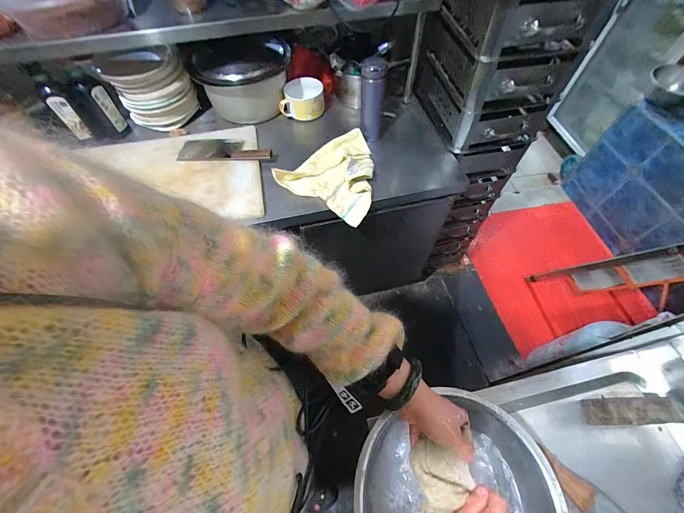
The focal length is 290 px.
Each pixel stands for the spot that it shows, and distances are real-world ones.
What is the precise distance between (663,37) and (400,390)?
2688mm

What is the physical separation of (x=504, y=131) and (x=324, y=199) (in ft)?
1.871

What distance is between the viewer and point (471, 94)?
776 mm

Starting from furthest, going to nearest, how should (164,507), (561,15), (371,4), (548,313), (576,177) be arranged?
(576,177) → (548,313) → (371,4) → (561,15) → (164,507)

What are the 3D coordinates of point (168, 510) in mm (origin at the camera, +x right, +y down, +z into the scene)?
(-101, 148, 170)

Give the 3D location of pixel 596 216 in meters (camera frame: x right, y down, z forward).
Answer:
(1.599, -0.250, 1.822)

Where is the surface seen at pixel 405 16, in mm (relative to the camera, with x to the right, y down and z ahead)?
(186, -702, 852)

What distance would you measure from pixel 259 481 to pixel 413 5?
3.717 ft

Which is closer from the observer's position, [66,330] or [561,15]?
[66,330]

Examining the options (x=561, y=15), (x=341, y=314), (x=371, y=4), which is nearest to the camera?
(x=341, y=314)

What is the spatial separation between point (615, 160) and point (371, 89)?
179.7 cm

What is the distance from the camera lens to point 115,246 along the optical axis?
0.570 ft

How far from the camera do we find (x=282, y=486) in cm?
28.7

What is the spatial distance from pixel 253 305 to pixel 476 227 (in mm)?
1256

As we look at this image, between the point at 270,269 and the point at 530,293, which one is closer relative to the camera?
the point at 270,269

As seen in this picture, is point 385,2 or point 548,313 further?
point 548,313

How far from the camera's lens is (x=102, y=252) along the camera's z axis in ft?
0.530

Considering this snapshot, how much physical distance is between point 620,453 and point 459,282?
107.8 centimetres

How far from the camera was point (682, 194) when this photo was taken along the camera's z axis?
1.437 meters

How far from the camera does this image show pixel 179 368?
0.648 feet

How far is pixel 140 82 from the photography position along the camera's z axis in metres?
0.865

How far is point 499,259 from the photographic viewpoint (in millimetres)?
1871

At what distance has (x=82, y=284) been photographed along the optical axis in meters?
0.159
